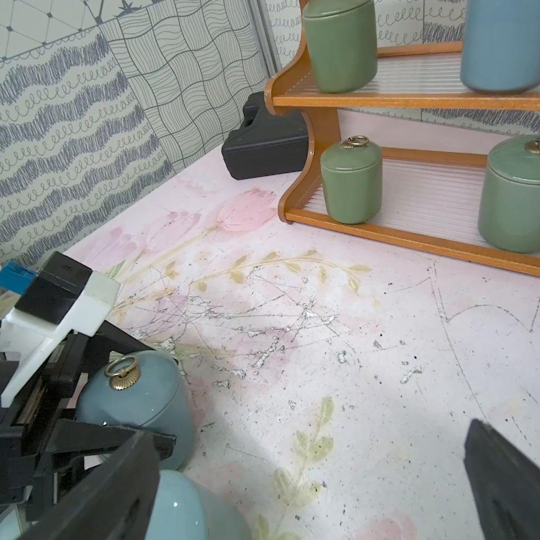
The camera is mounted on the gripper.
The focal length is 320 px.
How far off is the green canister near (337, 15) from the fingertips in each gripper direction? (Unit: millimeters)
Answer:
right by 24 mm; up by 147 mm; forward by 315 mm
How far off is the green jar near (535, 167) from the fingertips in each gripper direction? (Unit: millimeters)
Answer:
right by 200 mm; up by 30 mm; forward by 231 mm
How far off is the light blue glossy ceramic canister near (516, 21) from the fingertips in each gripper direction? (Unit: millimeters)
Answer:
right by 153 mm; up by 130 mm; forward by 229 mm
